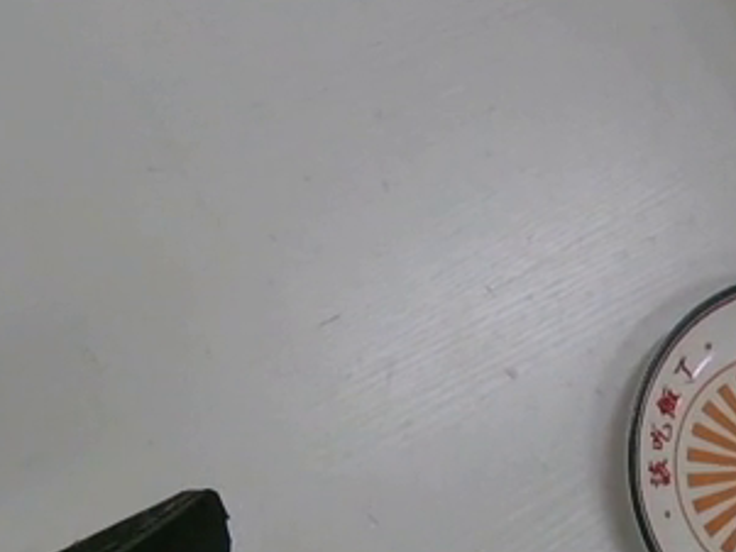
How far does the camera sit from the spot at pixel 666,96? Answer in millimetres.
471 mm.
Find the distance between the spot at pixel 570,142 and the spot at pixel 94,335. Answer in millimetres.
230 mm.
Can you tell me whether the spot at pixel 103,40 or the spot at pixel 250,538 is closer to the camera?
The spot at pixel 250,538.
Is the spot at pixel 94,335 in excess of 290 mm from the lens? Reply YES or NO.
YES.
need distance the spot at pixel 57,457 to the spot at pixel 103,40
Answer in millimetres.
184 mm.
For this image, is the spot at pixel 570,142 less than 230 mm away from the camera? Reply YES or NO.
NO.
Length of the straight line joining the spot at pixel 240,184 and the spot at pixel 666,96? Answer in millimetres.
209 mm.
